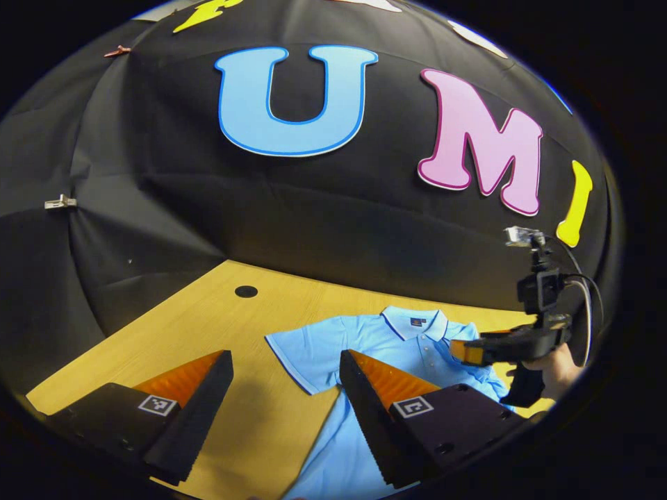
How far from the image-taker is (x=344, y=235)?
463 millimetres

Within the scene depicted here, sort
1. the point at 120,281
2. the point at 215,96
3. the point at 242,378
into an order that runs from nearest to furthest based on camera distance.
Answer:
the point at 242,378 → the point at 215,96 → the point at 120,281

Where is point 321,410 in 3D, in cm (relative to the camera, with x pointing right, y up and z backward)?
(-0.4, -23.7, -22.3)

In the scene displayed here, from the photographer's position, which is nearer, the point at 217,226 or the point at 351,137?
the point at 351,137

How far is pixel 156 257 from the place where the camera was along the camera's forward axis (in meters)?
0.47

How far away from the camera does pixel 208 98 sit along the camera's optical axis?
0.30 meters

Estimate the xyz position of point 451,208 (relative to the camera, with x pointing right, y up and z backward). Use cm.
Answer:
(24.0, 9.3, -39.9)

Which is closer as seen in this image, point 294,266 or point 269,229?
point 269,229

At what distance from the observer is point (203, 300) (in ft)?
1.28

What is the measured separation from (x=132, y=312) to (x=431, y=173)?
0.77 meters

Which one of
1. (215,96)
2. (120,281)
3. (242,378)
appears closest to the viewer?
(242,378)

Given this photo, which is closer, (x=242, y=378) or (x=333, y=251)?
(x=242, y=378)

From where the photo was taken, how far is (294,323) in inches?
15.38

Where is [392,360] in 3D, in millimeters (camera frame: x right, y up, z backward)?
(110, -210, -331)

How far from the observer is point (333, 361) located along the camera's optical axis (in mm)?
317

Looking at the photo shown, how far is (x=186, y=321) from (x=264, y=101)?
1.592 feet

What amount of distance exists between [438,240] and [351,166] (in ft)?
0.80

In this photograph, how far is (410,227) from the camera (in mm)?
433

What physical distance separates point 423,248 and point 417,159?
207mm

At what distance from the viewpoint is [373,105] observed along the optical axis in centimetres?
31.5

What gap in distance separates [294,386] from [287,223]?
34.8 centimetres

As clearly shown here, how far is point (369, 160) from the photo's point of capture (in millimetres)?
369

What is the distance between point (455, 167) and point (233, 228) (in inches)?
19.75
